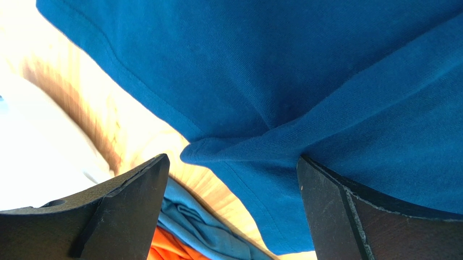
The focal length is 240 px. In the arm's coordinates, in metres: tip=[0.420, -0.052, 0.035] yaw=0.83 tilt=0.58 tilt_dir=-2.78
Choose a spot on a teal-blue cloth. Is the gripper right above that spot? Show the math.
Teal-blue cloth: pixel (280, 79)
Spot straight below the gripper: (242, 152)
Error right in the picture ~ 0.016 m
Error up in the picture ~ 0.051 m
Picture right, in the arm's axes = (cos(yaw), sin(yaw)) = (cos(0.83), sin(0.83)) = (0.675, 0.738)
Picture up, in the arm's axes = (-sin(yaw), cos(yaw)) = (-0.738, 0.675)
Move = error right * picture right + error up * picture up = 0.016 * (0.675, 0.738) + 0.051 * (-0.738, 0.675) = (-0.027, 0.046) m
New position = tip + move = (0.420, -0.052) + (-0.027, 0.046) = (0.393, -0.006) m
Length of the move = sqrt((-0.027)**2 + 0.046**2) = 0.053 m
Lined up (within 0.02 m)? 0.053 >= 0.02, so no
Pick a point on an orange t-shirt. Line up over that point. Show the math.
Orange t-shirt: pixel (168, 249)
Spot straight below the gripper: (242, 152)
Error right in the picture ~ -0.062 m
Error up in the picture ~ -0.130 m
Picture right, in the arm's axes = (cos(yaw), sin(yaw)) = (cos(0.83), sin(0.83)) = (0.675, 0.738)
Picture up, in the arm's axes = (-sin(yaw), cos(yaw)) = (-0.738, 0.675)
Move = error right * picture right + error up * picture up = -0.062 * (0.675, 0.738) + (-0.130) * (-0.738, 0.675) = (0.054, -0.134) m
New position = tip + move = (0.420, -0.052) + (0.054, -0.134) = (0.474, -0.186) m
Length of the move = sqrt(0.054**2 + (-0.134)**2) = 0.144 m
Lined up before moving (within 0.02 m)? 0.144 >= 0.02, so no
